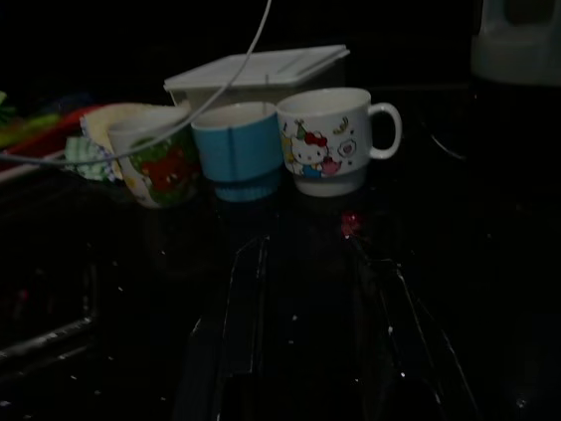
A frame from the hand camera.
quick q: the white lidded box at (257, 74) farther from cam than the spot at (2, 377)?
yep
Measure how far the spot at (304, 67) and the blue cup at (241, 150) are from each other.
12.3 cm
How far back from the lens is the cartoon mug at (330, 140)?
33.5 cm
